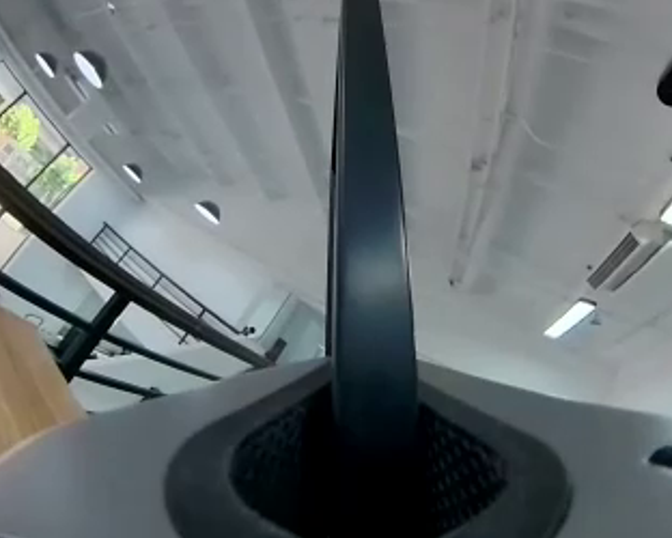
what depth is point <619, 371> at
a. 14.0 feet
b. 1.7 feet
c. 3.4 feet
d. 6.9 feet
Answer: a
camera distance: point <302, 235> less than point <602, 26>?
a. No
b. Yes
Answer: a
Let me know the depth of point <470, 130>.
a. 18.6 feet
b. 72.1 feet
c. 36.6 feet
d. 9.4 feet
Answer: d
Let me know the depth of point <281, 24>.
a. 10.3 feet
b. 5.9 feet
Answer: a
